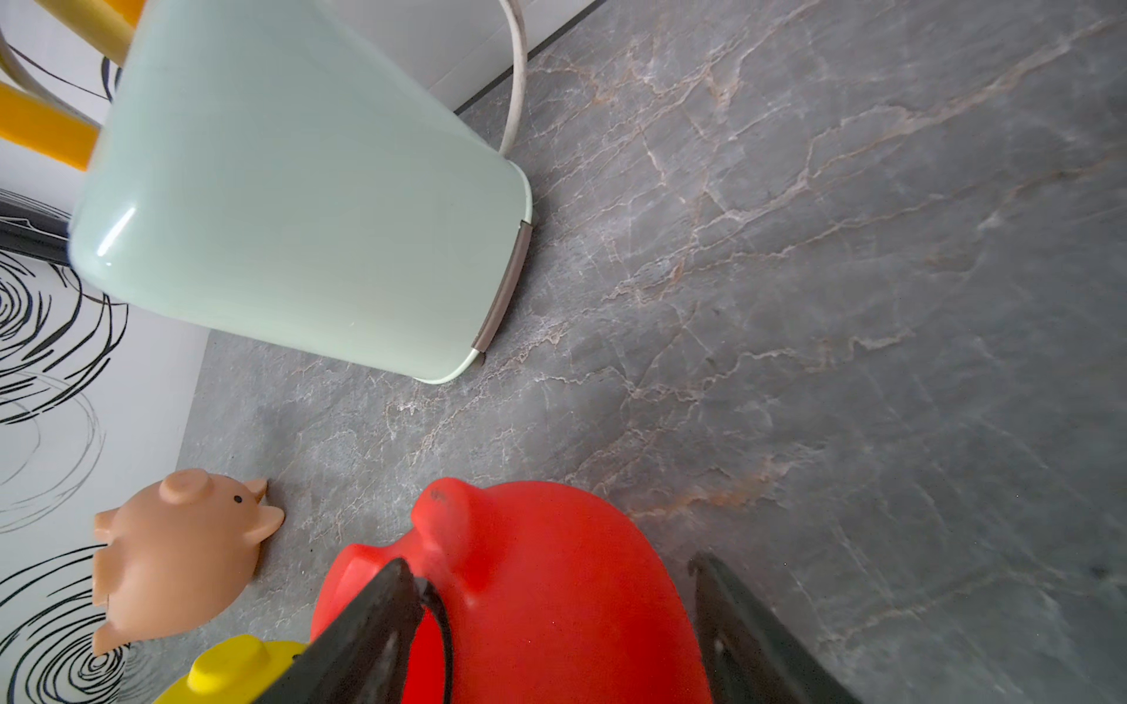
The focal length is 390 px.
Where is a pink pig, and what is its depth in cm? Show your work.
Pixel: (174, 568)
Edge pixels: (141, 490), (208, 620)
Span in pixels = √((208 - 141)² + (620 - 490)²) = 146 px
Real span ≈ 11.1 cm
Depth = focal length × real span / span in pixels = 390 × 11.1 / 146 = 29.7 cm
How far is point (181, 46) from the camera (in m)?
0.112
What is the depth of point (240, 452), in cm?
46.0
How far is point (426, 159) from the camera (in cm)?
16.8
